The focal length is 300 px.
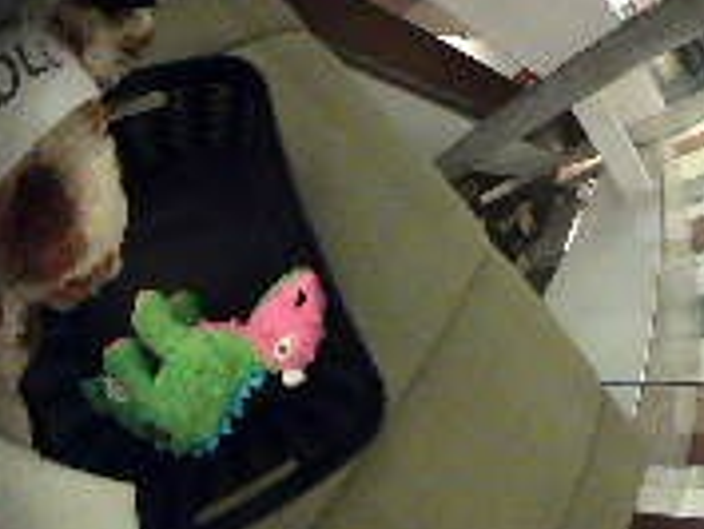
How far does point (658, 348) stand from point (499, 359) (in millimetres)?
2796

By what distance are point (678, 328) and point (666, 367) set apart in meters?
0.502

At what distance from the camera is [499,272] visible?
0.522 m

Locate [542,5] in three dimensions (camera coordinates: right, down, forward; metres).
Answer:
(2.004, -3.215, 2.348)

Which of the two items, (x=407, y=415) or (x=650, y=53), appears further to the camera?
(x=650, y=53)

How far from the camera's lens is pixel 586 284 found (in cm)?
285.2

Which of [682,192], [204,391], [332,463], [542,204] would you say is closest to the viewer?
[332,463]

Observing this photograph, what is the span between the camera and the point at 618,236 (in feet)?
9.635

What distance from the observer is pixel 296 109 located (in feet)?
1.442

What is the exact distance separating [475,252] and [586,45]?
175.85 inches

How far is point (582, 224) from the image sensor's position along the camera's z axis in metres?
3.719

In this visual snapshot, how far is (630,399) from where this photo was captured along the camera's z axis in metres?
1.500

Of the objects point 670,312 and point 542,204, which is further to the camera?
point 542,204

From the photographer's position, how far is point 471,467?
0.402 metres

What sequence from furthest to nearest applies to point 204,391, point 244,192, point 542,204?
point 542,204, point 244,192, point 204,391

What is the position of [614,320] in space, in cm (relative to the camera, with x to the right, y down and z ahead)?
(260.0, 58.7, 220.8)

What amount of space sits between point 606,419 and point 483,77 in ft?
19.419

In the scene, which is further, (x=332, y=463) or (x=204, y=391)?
(x=204, y=391)

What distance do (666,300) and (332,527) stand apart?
12.055 ft

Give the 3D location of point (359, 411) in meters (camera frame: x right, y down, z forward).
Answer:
(0.002, 0.132, 0.258)

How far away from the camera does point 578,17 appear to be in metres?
2.259

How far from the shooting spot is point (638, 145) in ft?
12.657

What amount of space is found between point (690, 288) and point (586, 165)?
12.128ft
